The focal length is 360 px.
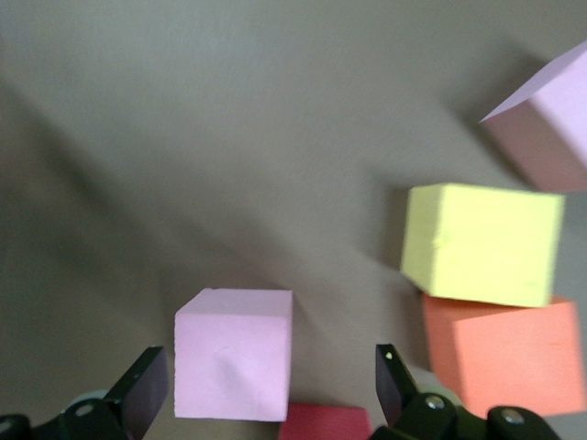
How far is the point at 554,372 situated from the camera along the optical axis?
0.184 m

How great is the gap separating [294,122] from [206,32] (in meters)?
0.085

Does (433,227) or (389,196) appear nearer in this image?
(433,227)

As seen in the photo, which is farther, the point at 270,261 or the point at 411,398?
the point at 270,261

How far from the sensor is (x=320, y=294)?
9.69 inches

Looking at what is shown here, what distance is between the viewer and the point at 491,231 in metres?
0.178

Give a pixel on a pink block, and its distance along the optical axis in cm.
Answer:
[234,353], 18.7 cm

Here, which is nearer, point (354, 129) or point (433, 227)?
point (433, 227)

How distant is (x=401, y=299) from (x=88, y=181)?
0.767 ft

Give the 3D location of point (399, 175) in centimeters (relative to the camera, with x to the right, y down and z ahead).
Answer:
(7.0, -3.1, 23.9)

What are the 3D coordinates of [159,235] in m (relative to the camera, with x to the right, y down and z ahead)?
(-0.096, 0.010, 0.248)

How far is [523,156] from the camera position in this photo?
22.4 cm

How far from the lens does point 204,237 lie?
0.247 metres

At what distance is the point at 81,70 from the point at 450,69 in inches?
9.94

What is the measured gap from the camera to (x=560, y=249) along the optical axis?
237 mm

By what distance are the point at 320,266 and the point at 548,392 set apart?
0.470 ft

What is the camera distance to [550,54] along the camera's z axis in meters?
0.230

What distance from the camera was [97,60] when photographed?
244mm

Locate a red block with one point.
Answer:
[325,423]
